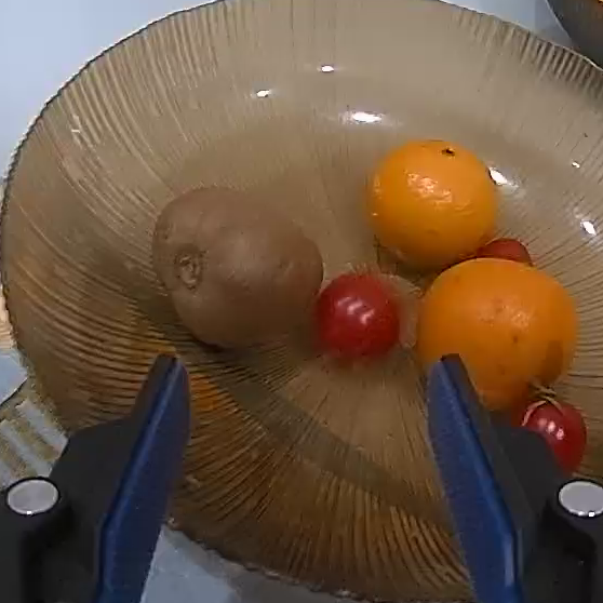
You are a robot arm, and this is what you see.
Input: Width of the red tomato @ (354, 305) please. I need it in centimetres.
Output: 3.0 centimetres, roughly.
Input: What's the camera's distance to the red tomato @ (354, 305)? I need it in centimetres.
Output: Somewhere near 22.9 centimetres.
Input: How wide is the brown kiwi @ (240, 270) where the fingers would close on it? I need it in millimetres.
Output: 51 millimetres
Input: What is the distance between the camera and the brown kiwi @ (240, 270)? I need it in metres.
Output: I'd estimate 0.220 metres.
